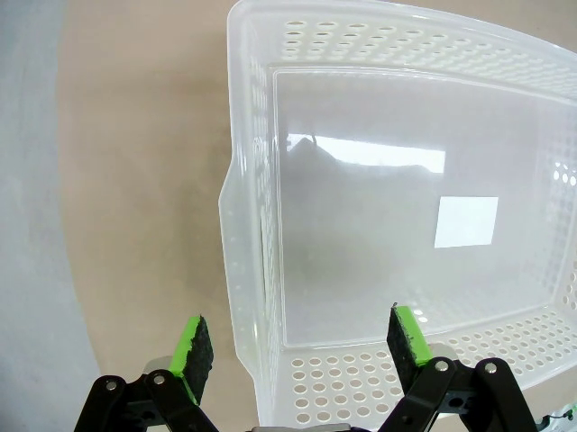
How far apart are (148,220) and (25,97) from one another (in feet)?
0.40

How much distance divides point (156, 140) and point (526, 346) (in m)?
0.31

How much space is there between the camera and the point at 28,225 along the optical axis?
17.7 cm

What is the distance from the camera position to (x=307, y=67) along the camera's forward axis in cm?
17.3

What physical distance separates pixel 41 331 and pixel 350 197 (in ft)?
0.83

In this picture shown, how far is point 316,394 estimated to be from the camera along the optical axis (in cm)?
18.4

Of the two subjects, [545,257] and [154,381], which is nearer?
[154,381]

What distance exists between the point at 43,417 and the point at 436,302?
0.38 metres

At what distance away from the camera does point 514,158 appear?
0.20m

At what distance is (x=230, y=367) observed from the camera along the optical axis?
0.730ft

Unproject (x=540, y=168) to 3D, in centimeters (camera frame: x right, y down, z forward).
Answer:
(21.5, -4.5, 20.8)

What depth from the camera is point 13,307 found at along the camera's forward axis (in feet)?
0.62

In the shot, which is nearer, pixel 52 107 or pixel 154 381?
pixel 154 381

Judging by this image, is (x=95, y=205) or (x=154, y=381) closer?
(x=154, y=381)

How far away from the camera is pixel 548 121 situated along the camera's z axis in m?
0.20

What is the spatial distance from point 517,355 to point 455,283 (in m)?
0.08

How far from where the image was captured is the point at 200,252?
19.8cm

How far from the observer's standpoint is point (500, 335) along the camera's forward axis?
0.22m

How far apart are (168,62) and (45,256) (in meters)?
0.15

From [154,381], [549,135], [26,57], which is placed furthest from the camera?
[549,135]

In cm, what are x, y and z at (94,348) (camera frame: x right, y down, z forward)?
(-14.1, 9.5, 20.7)

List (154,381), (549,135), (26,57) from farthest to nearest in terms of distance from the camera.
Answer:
(549,135) > (26,57) > (154,381)

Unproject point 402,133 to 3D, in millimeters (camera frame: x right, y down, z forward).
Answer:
(77, -57, 194)
